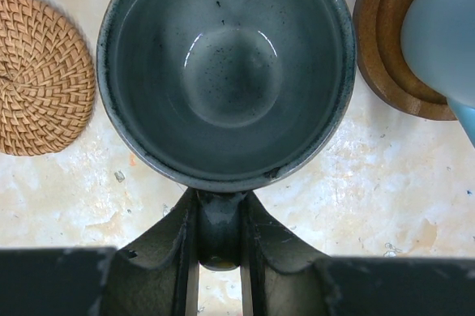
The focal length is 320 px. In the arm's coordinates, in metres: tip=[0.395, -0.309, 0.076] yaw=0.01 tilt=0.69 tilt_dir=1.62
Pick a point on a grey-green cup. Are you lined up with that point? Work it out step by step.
Grey-green cup: pixel (228, 65)
Going straight down, the gripper lands at: (221, 194)
Error right in the picture ≈ 0.004 m
Error up in the picture ≈ 0.058 m
Picture right, in the arm's axes = (cos(yaw), sin(yaw)) = (cos(0.01), sin(0.01)) = (1.000, 0.010)
Picture up, in the arm's axes = (-sin(yaw), cos(yaw)) = (-0.010, 1.000)
Move = error right * picture right + error up * picture up = 0.004 * (1.000, 0.010) + 0.058 * (-0.010, 1.000) = (0.003, 0.058) m
Target = tip + move = (0.395, -0.309) + (0.003, 0.058) = (0.398, -0.251) m
Length of the move = sqrt(0.003^2 + 0.058^2) = 0.058 m
Lined up (within 0.02 m)? 0.058 >= 0.02, so no
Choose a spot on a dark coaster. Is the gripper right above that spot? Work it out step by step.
Dark coaster: pixel (394, 47)
Going straight down, the gripper lands at: (221, 194)
Error right in the picture ≈ 0.093 m
Error up in the picture ≈ 0.072 m
Picture right, in the arm's axes = (cos(yaw), sin(yaw)) = (cos(0.01), sin(0.01)) = (1.000, 0.010)
Picture up, in the arm's axes = (-sin(yaw), cos(yaw)) = (-0.010, 1.000)
Move = error right * picture right + error up * picture up = 0.093 * (1.000, 0.010) + 0.072 * (-0.010, 1.000) = (0.092, 0.073) m
Target = tip + move = (0.395, -0.309) + (0.092, 0.073) = (0.487, -0.236) m
Length of the move = sqrt(0.092^2 + 0.073^2) = 0.117 m
Lined up (within 0.02 m)? 0.117 >= 0.02, so no
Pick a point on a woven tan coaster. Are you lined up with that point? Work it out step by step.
Woven tan coaster: pixel (20, 73)
Going straight down, the gripper lands at: (221, 194)
Error right in the picture ≈ -0.122 m
Error up in the picture ≈ 0.060 m
Picture right, in the arm's axes = (cos(yaw), sin(yaw)) = (cos(0.01), sin(0.01)) = (1.000, 0.010)
Picture up, in the arm's axes = (-sin(yaw), cos(yaw)) = (-0.010, 1.000)
Move = error right * picture right + error up * picture up = -0.122 * (1.000, 0.010) + 0.060 * (-0.010, 1.000) = (-0.123, 0.059) m
Target = tip + move = (0.395, -0.309) + (-0.123, 0.059) = (0.272, -0.250) m
Length of the move = sqrt((-0.123)^2 + 0.059^2) = 0.136 m
Lined up (within 0.02 m)? 0.136 >= 0.02, so no
